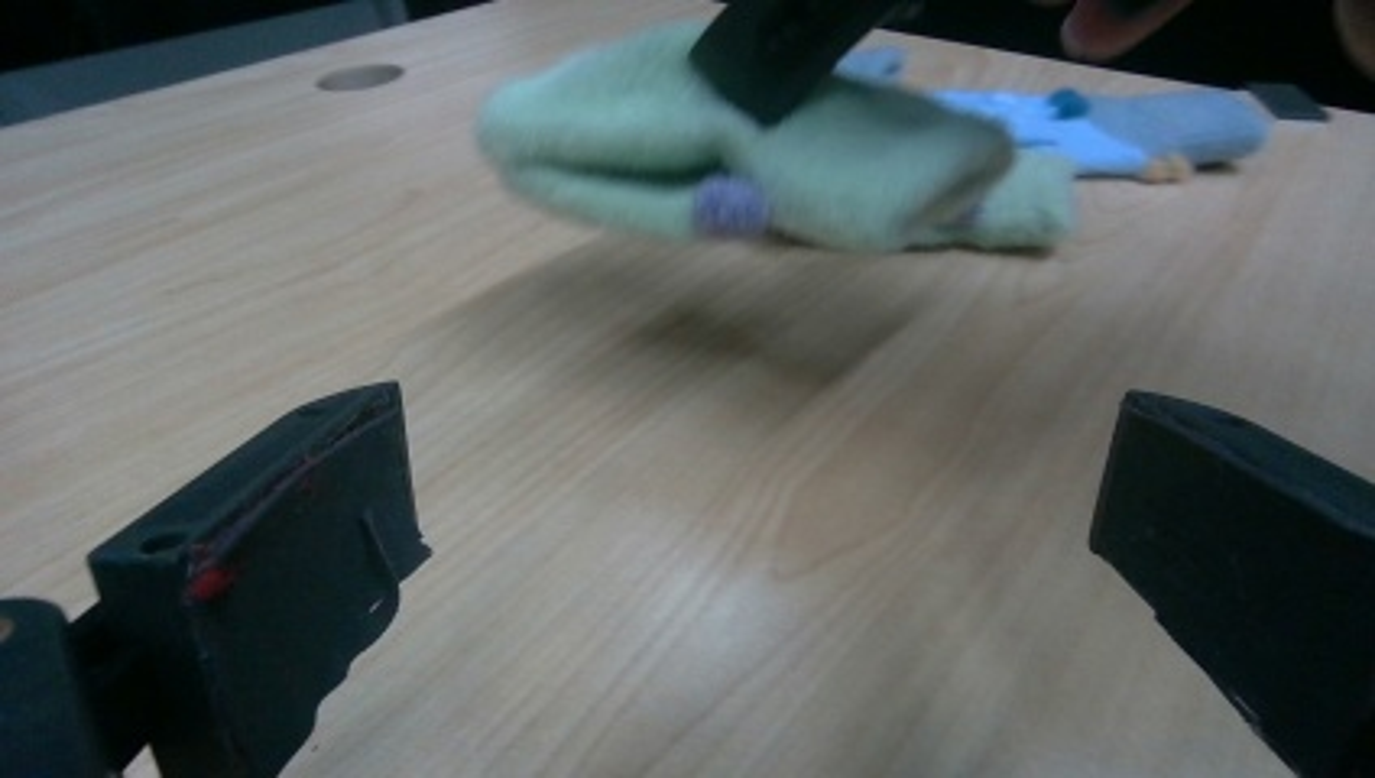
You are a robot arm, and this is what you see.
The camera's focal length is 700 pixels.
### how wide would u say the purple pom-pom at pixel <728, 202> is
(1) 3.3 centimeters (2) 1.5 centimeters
(2) 1.5 centimeters

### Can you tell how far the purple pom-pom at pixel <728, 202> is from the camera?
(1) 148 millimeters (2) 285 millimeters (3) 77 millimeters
(1) 148 millimeters

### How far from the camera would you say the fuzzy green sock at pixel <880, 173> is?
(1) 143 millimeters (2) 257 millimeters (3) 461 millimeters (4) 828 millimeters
(1) 143 millimeters

